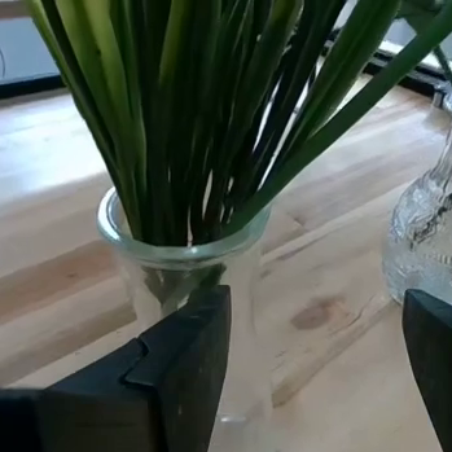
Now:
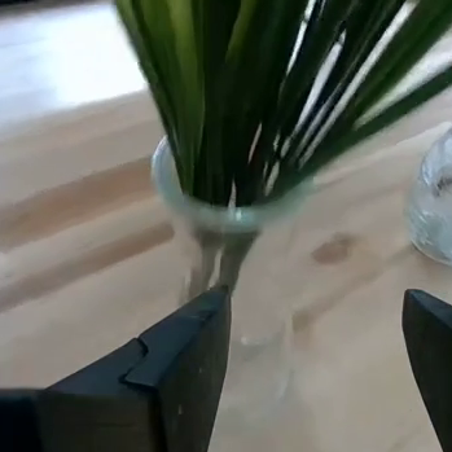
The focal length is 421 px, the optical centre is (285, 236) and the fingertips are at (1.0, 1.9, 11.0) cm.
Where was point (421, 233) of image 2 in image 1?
[401, 287]
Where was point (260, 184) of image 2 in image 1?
[218, 226]
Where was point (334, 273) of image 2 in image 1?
[315, 339]
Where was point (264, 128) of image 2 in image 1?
[215, 175]
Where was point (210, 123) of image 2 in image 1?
[153, 157]
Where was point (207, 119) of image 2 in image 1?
[149, 150]
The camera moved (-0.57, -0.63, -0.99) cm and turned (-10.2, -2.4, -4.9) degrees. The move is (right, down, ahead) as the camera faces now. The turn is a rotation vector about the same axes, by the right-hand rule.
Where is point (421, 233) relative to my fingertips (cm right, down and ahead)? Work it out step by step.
In image 1: (401, 287)
Lens distortion: small
With the camera's turn undone = (401, 287) rotated by (10.2, 2.4, 4.9) degrees = (418, 223)
Parallax in y = 223 - 233 = -10 px
Pixels from centre = 223 - 236 = -13 px
Depth = (focal length * move down - pixels from centre * move ahead) / parallax = (421 * (-0.63) - (-13) * (-0.99)) / (-10) = (-265.23 - 12.87) / (-10) = -278.1 / (-10) = 27.8 cm
Right of the camera = (x - centre x) * depth / focal length = (421 - 285) * 27.8 / 421 = 9.0 cm
Down from the camera = (y - centre y) * depth / focal length = (233 - 236) * 27.8 / 421 = -0.2 cm
Offset = (right, down, depth) - fingertips = (9.0, -0.2, 27.8) - (1.0, 1.9, 11.0) = (8.0, -2.1, 16.8) cm
Between the fingers? no
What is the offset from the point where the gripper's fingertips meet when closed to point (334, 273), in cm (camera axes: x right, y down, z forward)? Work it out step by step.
In image 1: (315, 339)
Lens distortion: small
With the camera's turn undone = (315, 339) rotated by (10.2, 2.4, 4.9) degrees = (326, 265)
Parallax in x = 326 - 334 = -8 px, too small to triangulate
Estimated depth: about 27.5 cm
Right of the camera = (x - centre x) * depth / focal length = (334 - 285) * 27.5 / 421 = 3.2 cm
Down from the camera = (y - centre y) * depth / focal length = (273 - 236) * 27.5 / 421 = 2.4 cm
Offset = (right, down, depth) - fingertips = (3.2, 2.4, 27.5) - (1.0, 1.9, 11.0) = (2.2, 0.5, 16.5) cm
Between the fingers? no
